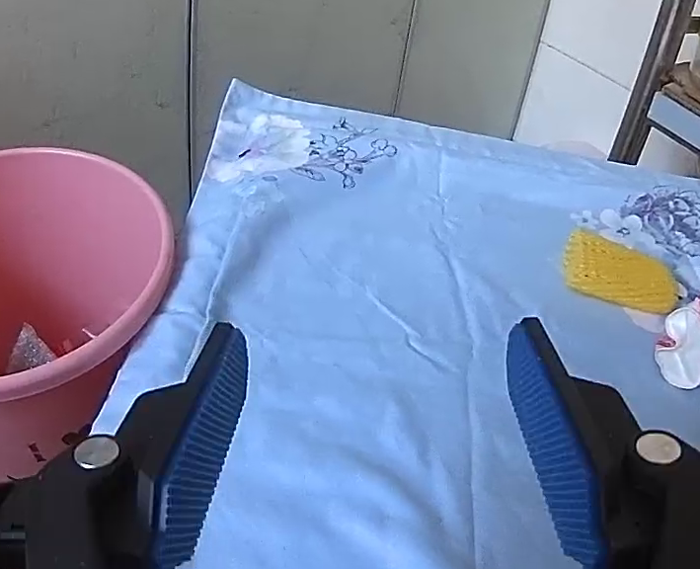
Operator: What distance separates the bin seen at x=6, y=272 from the camera? Give it in cm. Just the number.
Robot: 43.5
Operator: Please tell me whether point x=461, y=368 or point x=3, y=262 is farther from the camera.
Robot: point x=3, y=262
Operator: For this image, is the camera closer to point x=132, y=374 or not, when compared with point x=613, y=80? Return a boolean.
Robot: true
Operator: How far is it from the bin seen at x=6, y=272 over to point x=280, y=520? Give it in cm. Just the number.
Robot: 32.5
Operator: depth from camera for point x=122, y=89
Give it in cm. Just the number.
Robot: 76.0
